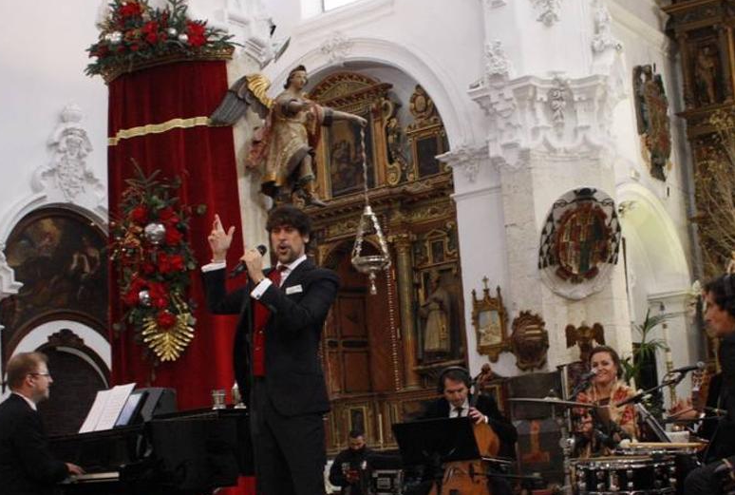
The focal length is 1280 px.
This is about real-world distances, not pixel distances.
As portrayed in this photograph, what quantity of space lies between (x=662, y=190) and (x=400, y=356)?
5425 millimetres

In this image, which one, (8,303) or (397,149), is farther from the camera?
(397,149)

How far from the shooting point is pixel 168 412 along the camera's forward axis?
7.70 m

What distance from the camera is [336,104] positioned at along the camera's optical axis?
22220mm

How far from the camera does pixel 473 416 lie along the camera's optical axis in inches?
317

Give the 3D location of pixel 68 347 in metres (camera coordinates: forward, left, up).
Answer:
(18.63, 4.26, -1.43)

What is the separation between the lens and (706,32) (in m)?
23.5

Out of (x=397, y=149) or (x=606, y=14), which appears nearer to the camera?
(x=606, y=14)

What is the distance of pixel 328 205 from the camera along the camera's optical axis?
22.5 meters

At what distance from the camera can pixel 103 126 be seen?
64.4 feet

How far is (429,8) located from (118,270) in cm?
1097

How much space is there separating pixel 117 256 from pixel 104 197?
912 centimetres

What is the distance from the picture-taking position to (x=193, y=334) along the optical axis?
10.1 meters

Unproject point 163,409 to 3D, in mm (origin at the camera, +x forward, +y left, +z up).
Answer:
(7833, 1230, -986)

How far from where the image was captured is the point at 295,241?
18.8 feet

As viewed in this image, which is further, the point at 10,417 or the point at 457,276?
the point at 457,276

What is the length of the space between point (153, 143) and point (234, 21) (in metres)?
1.30

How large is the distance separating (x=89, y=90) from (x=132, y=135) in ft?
31.4

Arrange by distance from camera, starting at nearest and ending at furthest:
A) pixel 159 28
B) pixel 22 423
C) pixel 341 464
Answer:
pixel 22 423 → pixel 159 28 → pixel 341 464

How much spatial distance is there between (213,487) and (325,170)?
53.0 feet

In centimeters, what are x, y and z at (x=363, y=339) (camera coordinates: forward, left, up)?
(2275, 7, -164)

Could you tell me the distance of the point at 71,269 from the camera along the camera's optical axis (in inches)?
740

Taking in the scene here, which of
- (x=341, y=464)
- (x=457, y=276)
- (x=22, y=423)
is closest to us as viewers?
(x=22, y=423)
